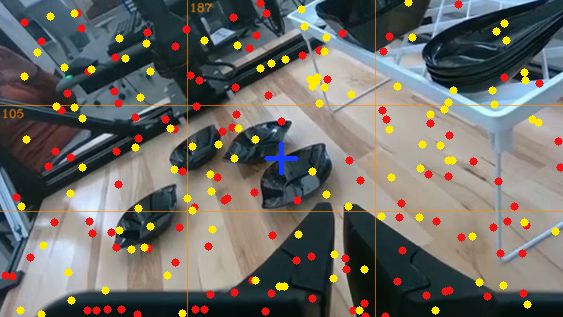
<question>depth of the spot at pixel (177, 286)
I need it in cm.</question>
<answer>Roughly 39 cm</answer>
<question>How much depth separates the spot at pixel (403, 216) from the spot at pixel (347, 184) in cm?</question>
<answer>Roughly 6 cm</answer>
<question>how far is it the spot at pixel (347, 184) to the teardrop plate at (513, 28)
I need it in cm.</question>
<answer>Roughly 22 cm</answer>
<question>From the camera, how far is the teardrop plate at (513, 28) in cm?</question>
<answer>Roughly 22 cm</answer>
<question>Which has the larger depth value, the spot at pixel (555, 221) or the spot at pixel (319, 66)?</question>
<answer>The spot at pixel (319, 66)</answer>
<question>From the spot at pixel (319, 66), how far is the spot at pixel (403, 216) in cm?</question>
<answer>Roughly 40 cm</answer>
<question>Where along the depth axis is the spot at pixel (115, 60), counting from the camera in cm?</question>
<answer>Roughly 112 cm</answer>
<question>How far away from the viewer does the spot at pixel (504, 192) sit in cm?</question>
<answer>Roughly 31 cm</answer>
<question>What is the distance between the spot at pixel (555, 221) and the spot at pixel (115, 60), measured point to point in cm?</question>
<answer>Roughly 117 cm</answer>
